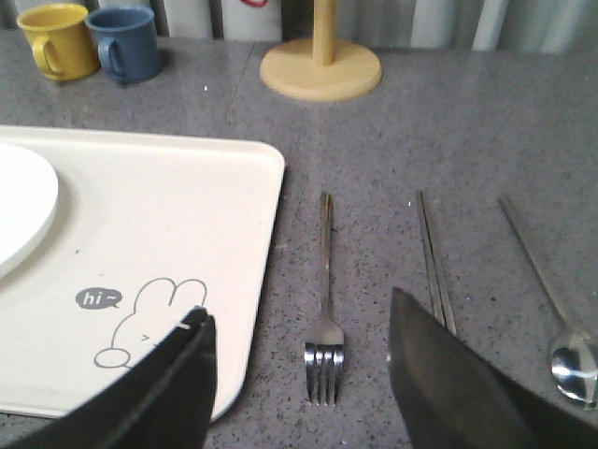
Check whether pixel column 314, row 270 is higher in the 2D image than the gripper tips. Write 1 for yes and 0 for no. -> 1
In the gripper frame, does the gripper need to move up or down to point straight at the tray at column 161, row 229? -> down
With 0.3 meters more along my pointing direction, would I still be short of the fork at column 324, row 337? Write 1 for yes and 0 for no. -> 0
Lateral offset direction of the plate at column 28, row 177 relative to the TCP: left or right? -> left
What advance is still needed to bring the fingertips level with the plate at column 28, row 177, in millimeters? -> 287 millimeters
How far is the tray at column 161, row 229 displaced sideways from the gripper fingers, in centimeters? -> 11.2 centimeters left
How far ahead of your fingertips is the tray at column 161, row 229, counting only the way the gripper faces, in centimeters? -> 24.0 centimeters
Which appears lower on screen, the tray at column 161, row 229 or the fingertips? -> the fingertips
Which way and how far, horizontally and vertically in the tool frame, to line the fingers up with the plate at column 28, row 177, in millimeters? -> 236 millimeters left, 40 millimeters down
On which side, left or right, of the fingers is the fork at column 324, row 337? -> right
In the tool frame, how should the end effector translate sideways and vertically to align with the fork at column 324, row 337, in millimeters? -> 14 millimeters right, 107 millimeters down
